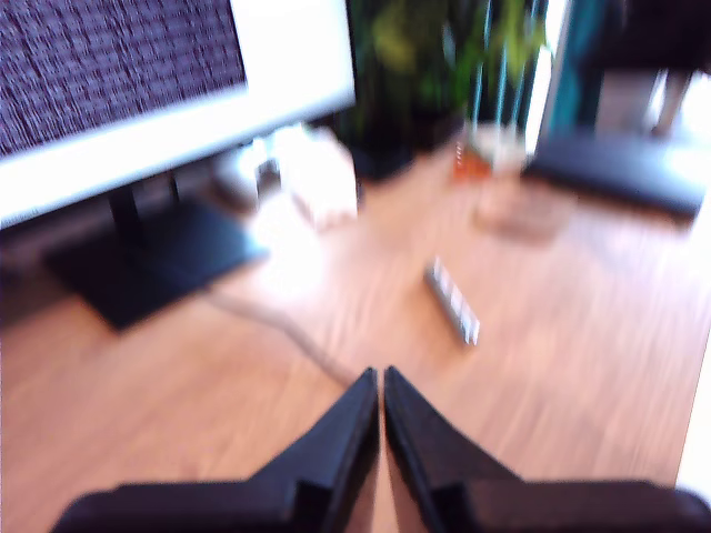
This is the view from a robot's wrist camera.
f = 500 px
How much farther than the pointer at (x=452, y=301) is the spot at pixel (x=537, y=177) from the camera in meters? 0.211m
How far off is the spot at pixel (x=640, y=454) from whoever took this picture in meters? 0.359m
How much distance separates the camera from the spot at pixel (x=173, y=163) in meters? 0.475m
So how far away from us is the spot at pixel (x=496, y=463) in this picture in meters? 0.085m
